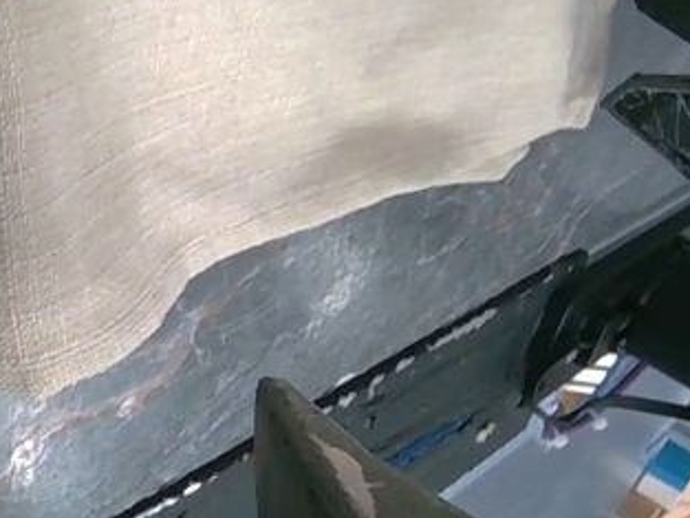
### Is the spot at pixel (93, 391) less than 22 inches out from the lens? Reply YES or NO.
YES

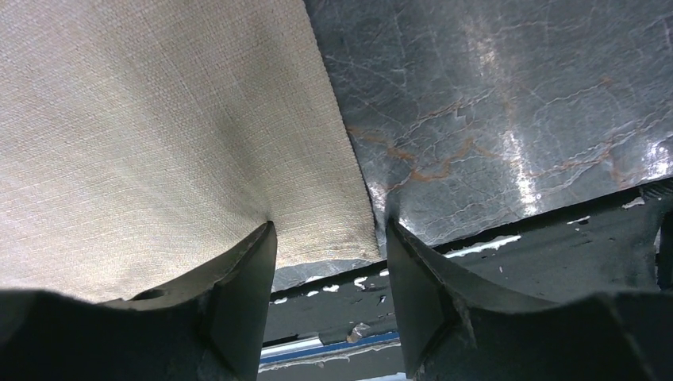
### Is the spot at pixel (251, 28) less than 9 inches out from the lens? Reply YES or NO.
YES

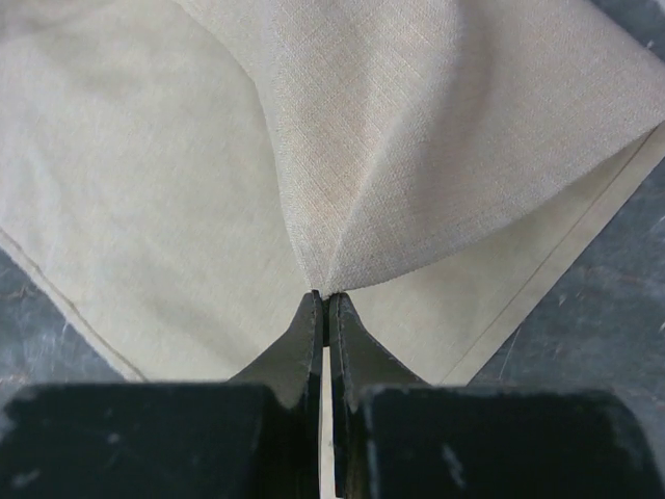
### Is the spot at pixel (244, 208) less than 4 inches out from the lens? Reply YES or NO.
NO

